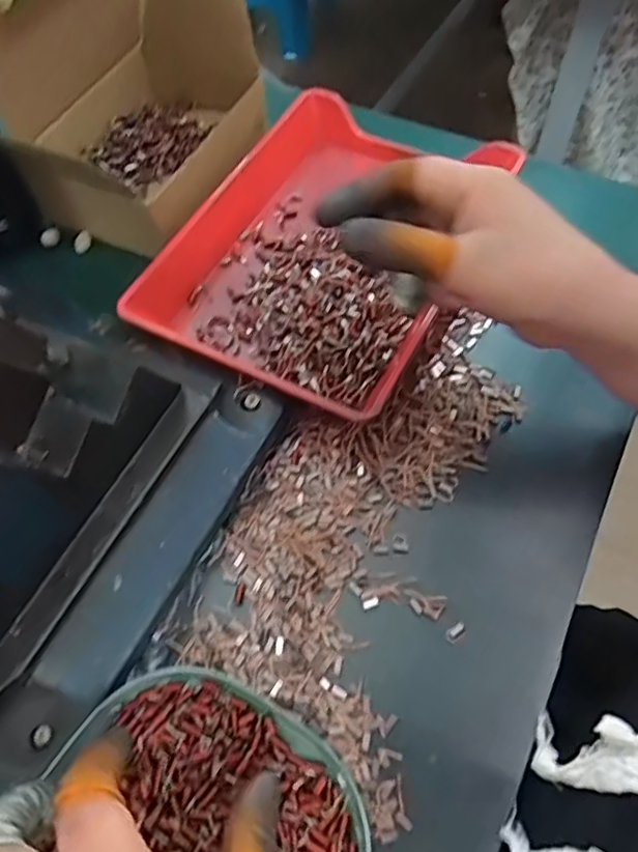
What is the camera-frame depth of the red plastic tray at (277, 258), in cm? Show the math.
Edges: (407, 146), (238, 373)
Physical span parallel to the image plane ≈ 18.9 cm
Span in pixels = √((407 − 238)² + (373 − 146)²) = 283 px
Focal length ≈ 630 px
Distance = focal length × physical span / span in pixels = 630 × 18.9 / 283 = 42.1 cm
